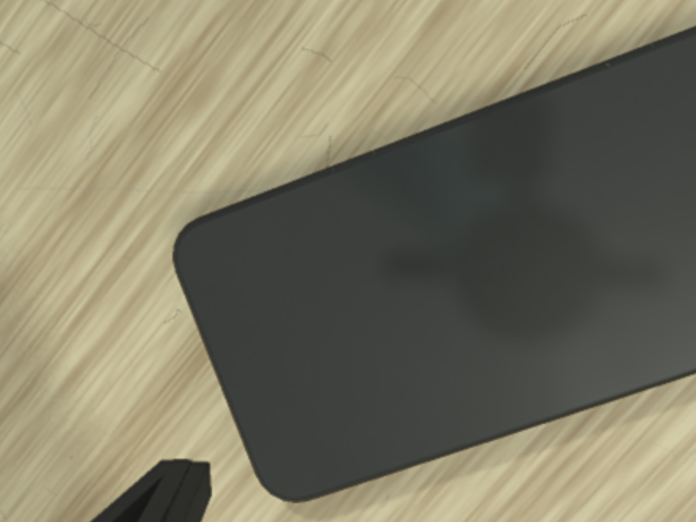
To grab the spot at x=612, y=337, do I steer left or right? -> Pretty sure it's right.
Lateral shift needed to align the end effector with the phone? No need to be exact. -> 2 centimeters to the right, more or less.
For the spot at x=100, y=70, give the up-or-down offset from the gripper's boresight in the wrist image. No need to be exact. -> The spot at x=100, y=70 is 4 centimeters up.
